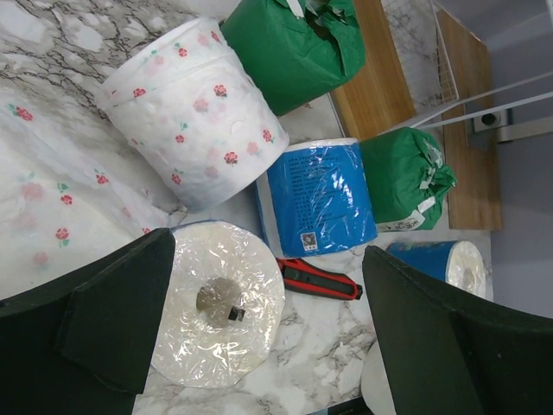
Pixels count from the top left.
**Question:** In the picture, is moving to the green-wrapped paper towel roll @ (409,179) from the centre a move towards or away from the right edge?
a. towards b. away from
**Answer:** a

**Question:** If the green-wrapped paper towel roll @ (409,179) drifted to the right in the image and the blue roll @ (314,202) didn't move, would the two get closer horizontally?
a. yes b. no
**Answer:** b

